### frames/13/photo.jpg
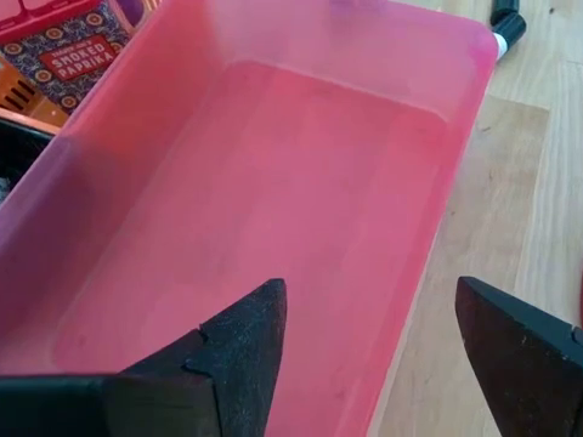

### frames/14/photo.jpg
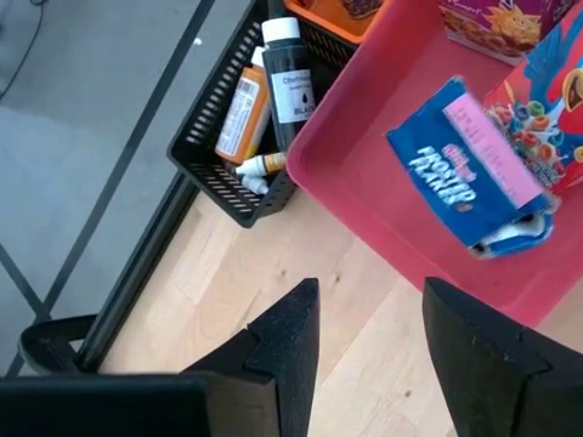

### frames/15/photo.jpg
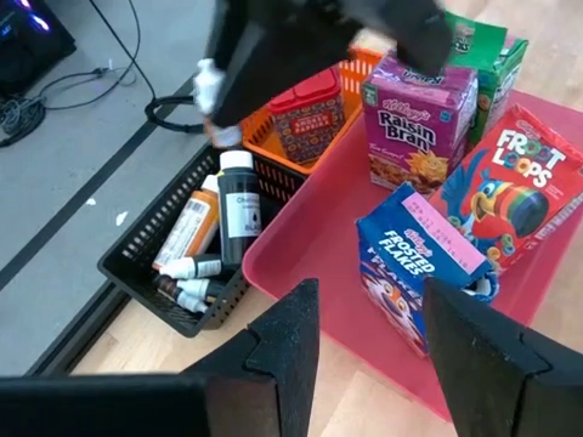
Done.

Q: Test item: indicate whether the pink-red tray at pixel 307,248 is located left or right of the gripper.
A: Left
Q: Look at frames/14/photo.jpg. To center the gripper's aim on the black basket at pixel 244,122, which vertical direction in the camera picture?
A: Up
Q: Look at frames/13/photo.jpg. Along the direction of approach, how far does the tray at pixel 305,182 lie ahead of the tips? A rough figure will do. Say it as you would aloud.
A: One hundred forty-four millimetres
